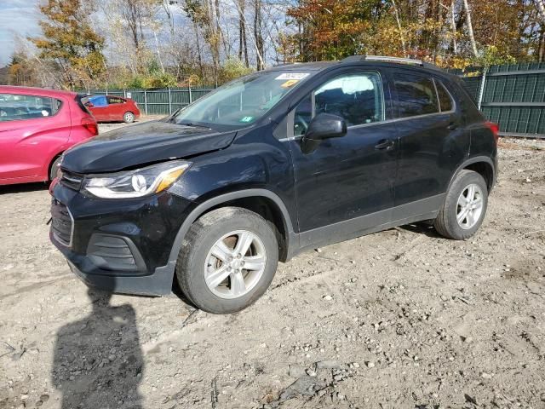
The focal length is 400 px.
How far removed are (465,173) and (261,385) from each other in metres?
3.07

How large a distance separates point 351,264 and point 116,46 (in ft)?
130

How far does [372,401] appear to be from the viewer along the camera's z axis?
209 centimetres

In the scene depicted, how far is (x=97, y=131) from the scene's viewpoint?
20.9 feet

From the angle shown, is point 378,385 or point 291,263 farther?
point 291,263

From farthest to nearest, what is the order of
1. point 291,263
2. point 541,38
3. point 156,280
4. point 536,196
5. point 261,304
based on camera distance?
1. point 541,38
2. point 536,196
3. point 291,263
4. point 261,304
5. point 156,280

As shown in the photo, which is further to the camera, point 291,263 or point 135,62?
point 135,62

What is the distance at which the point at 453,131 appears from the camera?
386 cm

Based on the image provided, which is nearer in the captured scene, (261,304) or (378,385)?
(378,385)

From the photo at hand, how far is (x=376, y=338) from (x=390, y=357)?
19 centimetres

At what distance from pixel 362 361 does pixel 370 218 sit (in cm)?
137

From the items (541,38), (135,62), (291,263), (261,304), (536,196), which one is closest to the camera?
(261,304)

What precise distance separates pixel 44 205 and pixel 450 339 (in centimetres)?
533

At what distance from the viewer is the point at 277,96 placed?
3086 millimetres

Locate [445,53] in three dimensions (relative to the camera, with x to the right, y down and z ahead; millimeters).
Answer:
(8228, -7177, 18922)

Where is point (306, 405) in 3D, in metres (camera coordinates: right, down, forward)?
(0.18, 1.04, 2.07)

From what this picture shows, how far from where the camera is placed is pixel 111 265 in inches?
99.0

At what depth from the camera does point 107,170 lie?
250 cm

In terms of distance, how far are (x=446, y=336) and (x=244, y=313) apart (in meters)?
1.38

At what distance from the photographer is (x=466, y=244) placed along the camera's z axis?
4.15 m

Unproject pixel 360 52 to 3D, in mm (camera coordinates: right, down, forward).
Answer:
(4302, -7420, 19453)

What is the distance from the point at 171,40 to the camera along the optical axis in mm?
34969

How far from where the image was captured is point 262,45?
3067cm
